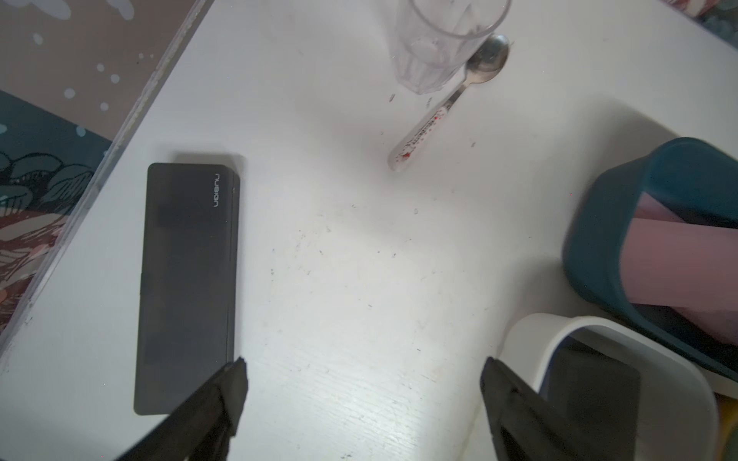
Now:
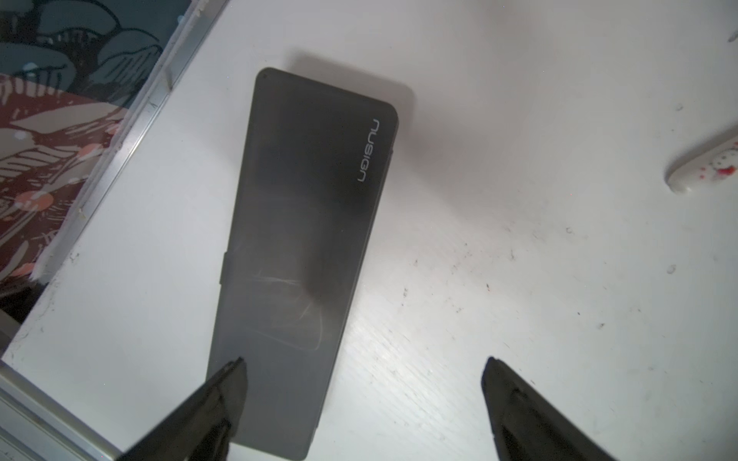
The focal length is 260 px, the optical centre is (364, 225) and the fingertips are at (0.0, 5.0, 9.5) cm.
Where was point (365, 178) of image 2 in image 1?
[218, 204]
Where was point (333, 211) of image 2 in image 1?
[204, 227]
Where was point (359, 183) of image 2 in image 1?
[215, 207]
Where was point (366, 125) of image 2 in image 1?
[213, 177]
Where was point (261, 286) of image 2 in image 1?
[171, 288]
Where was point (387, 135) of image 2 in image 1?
[225, 179]
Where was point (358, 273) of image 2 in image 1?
[235, 264]
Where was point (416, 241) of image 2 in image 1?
[270, 238]
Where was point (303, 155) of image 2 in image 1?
[181, 202]
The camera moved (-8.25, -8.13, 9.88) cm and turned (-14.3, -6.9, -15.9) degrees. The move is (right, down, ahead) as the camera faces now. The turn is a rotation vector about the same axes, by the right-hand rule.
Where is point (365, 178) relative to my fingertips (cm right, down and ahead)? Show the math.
Match in image 1: (218, 204)
Lens distortion: small
With the camera's turn undone = (218, 204) rotated by (14.3, 6.9, 15.9) degrees = (268, 103)
Parallax in x = 268 - 365 = -97 px
Pixels from centre = 268 - 364 = -96 px
Depth = (focal length * move right - pixels from centre * move ahead) / parallax = (260 * (-8.25) - (-96) * 9.88) / (-97) = (-2145 - (-948.48)) / (-97) = -1196.52 / (-97) = 12.3 cm
Right of the camera = (x - centre x) * depth / focal length = (365 - 364) * 12.3 / 260 = 0.0 cm
Down from the camera = (y - centre y) * depth / focal length = (178 - 225) * 12.3 / 260 = -2.2 cm
Offset = (right, down, depth) - fingertips = (0.0, -2.2, 12.3) - (0.0, 5.0, 9.5) = (0.0, -7.2, 2.8) cm
If I closed now, would that point be between the fingertips? no
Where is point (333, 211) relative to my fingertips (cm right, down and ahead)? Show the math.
Match in image 1: (204, 227)
Lens distortion: small
With the camera's turn undone = (204, 227) rotated by (14.3, 6.9, 15.9) degrees = (252, 124)
Parallax in y = 124 - 211 = -87 px
Pixels from centre = 124 - 225 = -101 px
Depth = (focal length * move down - pixels from centre * move ahead) / parallax = (260 * (-8.13) - (-101) * 9.88) / (-87) = (-2113.8 - (-997.88)) / (-87) = -1115.92 / (-87) = 12.8 cm
Right of the camera = (x - centre x) * depth / focal length = (333 - 364) * 12.8 / 260 = -1.5 cm
Down from the camera = (y - centre y) * depth / focal length = (211 - 225) * 12.8 / 260 = -0.7 cm
Offset = (right, down, depth) - fingertips = (-1.5, -0.7, 12.8) - (0.0, 5.0, 9.5) = (-1.5, -5.7, 3.3) cm
If I closed now, would that point be between the fingertips? no
